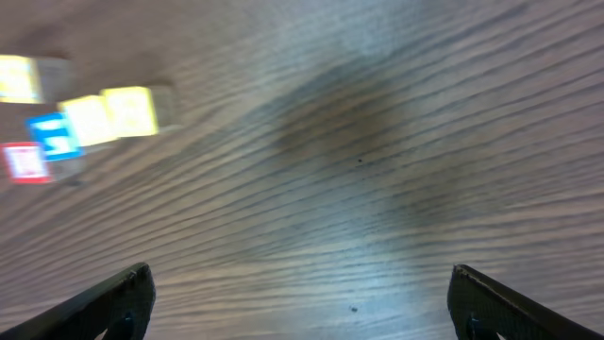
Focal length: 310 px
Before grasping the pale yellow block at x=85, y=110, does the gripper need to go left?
yes
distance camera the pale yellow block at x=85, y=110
7.6 inches
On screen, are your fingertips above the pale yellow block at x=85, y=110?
no
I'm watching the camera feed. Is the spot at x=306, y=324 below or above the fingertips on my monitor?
below
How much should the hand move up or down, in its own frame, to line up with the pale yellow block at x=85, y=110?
1.0 inches up
